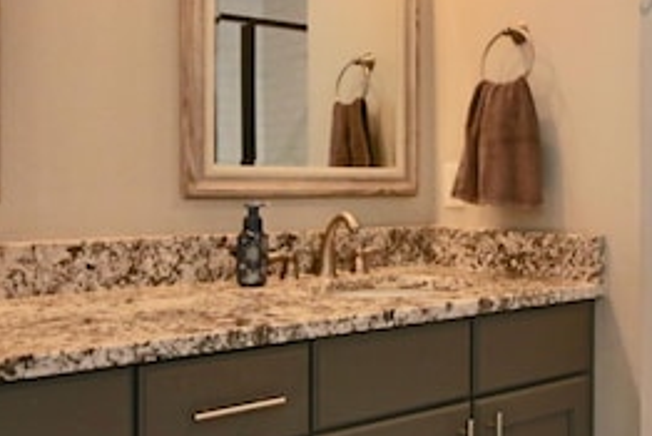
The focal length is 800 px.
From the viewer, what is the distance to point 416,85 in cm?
224

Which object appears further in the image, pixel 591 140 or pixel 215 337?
pixel 591 140

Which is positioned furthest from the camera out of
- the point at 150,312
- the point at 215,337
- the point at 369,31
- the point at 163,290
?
the point at 369,31

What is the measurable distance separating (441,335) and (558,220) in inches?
22.2

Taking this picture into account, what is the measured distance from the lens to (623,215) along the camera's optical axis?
180 cm

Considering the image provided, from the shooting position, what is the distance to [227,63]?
191 cm

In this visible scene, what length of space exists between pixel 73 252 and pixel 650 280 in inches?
49.8

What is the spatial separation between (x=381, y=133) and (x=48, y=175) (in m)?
0.89

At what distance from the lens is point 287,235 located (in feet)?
6.51

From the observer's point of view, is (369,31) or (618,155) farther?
(369,31)

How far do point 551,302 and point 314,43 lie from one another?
2.91 feet

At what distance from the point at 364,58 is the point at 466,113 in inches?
12.3

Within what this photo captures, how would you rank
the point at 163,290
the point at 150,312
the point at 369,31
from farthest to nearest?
the point at 369,31 → the point at 163,290 → the point at 150,312

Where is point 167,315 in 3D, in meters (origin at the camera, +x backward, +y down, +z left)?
(-1.44, 0.17, 0.28)

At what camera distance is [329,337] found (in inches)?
55.4

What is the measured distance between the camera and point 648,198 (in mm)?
1773

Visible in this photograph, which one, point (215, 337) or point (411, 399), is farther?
point (411, 399)

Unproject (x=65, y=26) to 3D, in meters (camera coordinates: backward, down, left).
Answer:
(-1.70, -0.40, 0.54)

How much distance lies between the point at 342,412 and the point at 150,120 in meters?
0.80

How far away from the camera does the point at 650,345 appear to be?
5.90 feet

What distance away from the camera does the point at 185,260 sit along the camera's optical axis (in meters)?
1.83

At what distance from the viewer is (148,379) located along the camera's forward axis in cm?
122

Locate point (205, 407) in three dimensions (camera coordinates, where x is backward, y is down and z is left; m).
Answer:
(-1.27, 0.29, 0.19)
